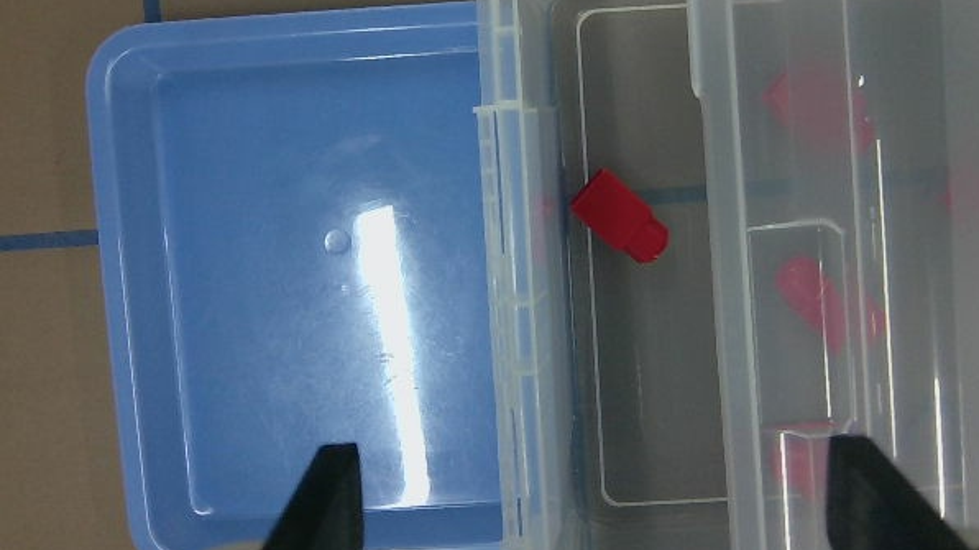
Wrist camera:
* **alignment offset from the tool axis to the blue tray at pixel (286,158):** Left 164mm and up 37mm.
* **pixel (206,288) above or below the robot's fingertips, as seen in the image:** Above.
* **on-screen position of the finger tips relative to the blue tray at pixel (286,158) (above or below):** Below.
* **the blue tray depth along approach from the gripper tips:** 313mm.
